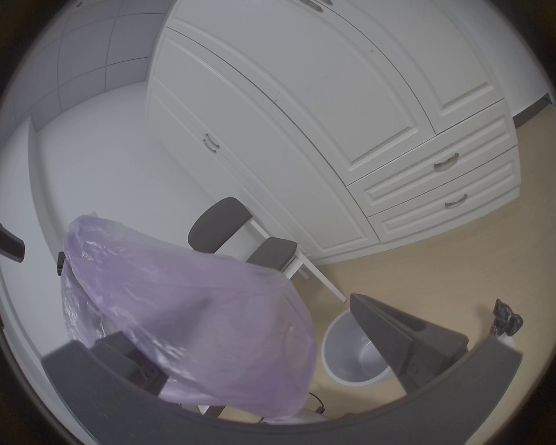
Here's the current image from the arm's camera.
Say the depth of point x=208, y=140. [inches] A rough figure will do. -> 28 inches
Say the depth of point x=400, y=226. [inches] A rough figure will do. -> 22 inches
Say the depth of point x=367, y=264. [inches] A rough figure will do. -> 29 inches
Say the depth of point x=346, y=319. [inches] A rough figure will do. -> 16 inches
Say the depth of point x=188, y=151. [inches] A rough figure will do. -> 33 inches
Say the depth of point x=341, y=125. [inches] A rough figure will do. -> 17 inches
